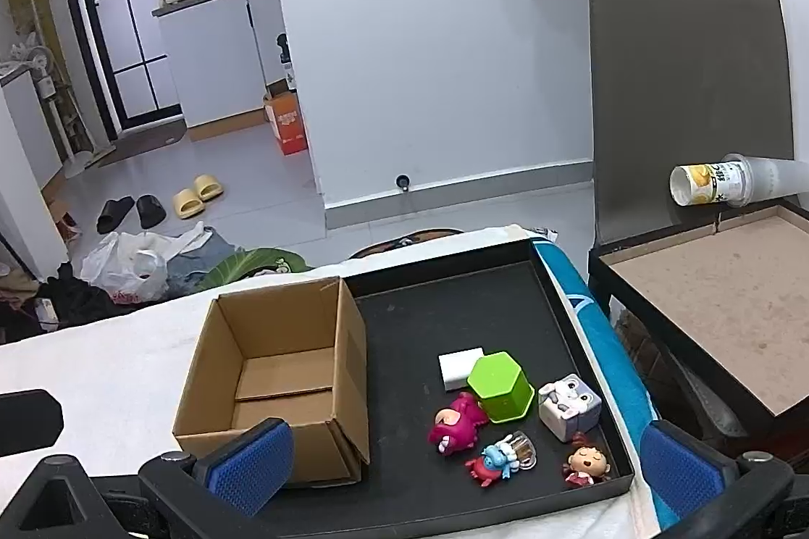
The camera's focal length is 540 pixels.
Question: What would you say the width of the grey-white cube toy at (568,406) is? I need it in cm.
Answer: 5.5 cm

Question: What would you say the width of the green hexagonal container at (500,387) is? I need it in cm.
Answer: 5.0 cm

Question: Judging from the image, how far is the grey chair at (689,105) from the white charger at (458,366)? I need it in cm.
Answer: 56.9 cm

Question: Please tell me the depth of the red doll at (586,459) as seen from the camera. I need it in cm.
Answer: 44.4 cm

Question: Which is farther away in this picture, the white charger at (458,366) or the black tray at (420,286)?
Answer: the black tray

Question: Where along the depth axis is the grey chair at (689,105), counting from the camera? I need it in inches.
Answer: 30.5 in

